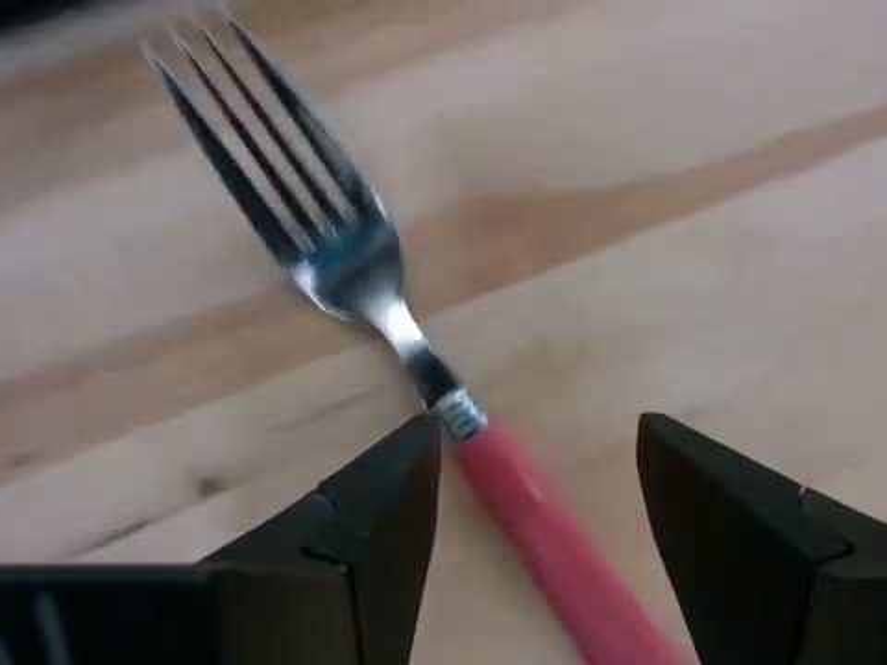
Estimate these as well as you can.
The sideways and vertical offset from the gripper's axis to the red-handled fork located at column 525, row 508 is 0.2cm to the left and 2.8cm down.
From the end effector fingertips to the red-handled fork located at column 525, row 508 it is 3.3cm.
